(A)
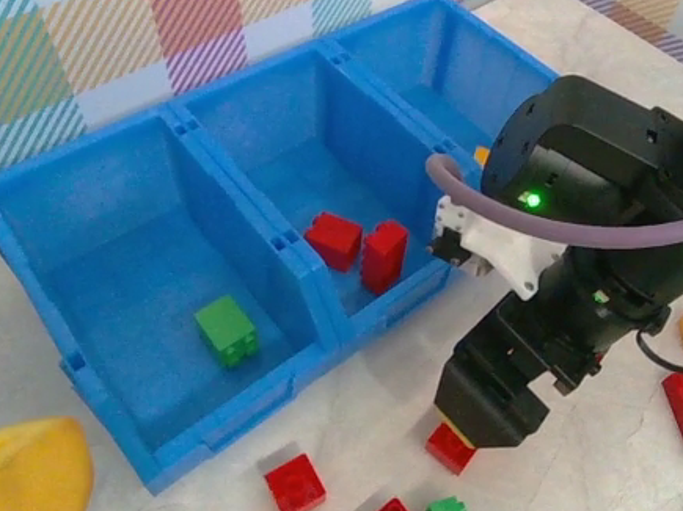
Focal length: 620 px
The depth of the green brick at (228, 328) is 0.46 m.
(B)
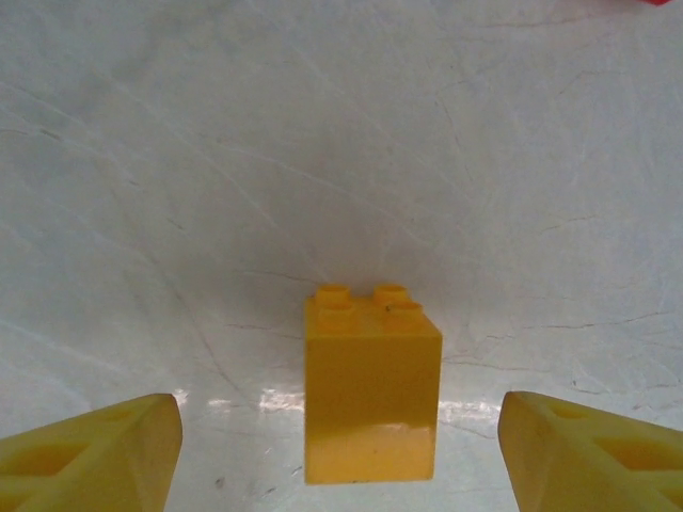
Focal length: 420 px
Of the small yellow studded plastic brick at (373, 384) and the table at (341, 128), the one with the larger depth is the table.
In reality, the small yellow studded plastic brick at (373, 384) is 0.03 m wide.
